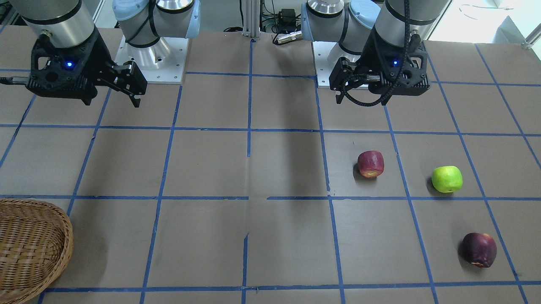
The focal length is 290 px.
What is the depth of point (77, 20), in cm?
39.0
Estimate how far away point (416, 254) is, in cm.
79.7
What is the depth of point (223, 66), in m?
1.103
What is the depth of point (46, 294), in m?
0.707
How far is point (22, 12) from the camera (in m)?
0.356
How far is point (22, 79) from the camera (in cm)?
39.7
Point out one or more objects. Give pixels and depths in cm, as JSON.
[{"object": "green apple", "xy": [445, 179], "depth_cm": 84.0}, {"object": "aluminium frame post", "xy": [250, 25], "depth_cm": 114.9}, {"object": "woven wicker basket", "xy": [36, 238], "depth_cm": 75.2}, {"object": "silver cylindrical connector", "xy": [293, 36], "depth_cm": 117.2}, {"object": "dark red apple", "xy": [479, 249], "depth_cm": 74.6}, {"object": "black power adapter", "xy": [286, 23], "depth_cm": 222.4}]
